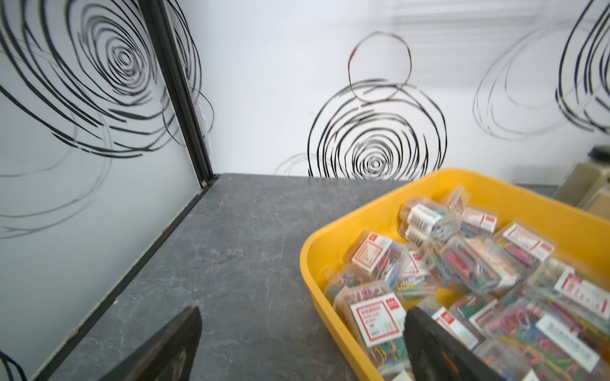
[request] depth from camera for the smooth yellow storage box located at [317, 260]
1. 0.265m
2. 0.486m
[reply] 1. 0.265m
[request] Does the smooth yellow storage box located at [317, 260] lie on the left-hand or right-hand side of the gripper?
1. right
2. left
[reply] 1. right
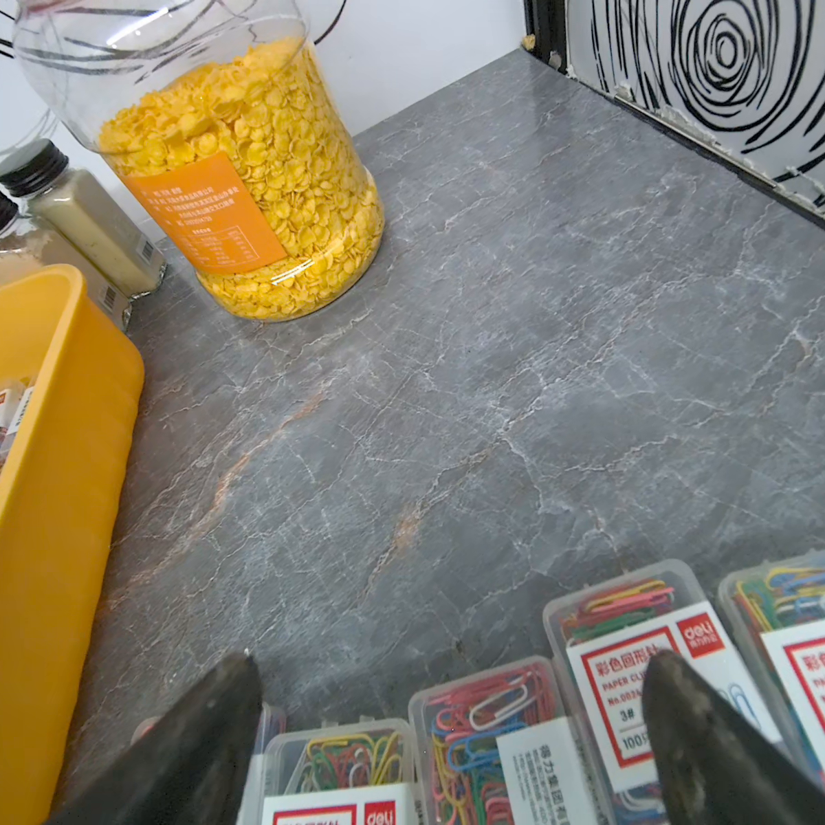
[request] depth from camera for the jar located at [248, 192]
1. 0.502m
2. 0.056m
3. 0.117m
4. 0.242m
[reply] 4. 0.242m
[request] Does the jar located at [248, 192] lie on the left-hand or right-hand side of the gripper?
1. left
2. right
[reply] 1. left
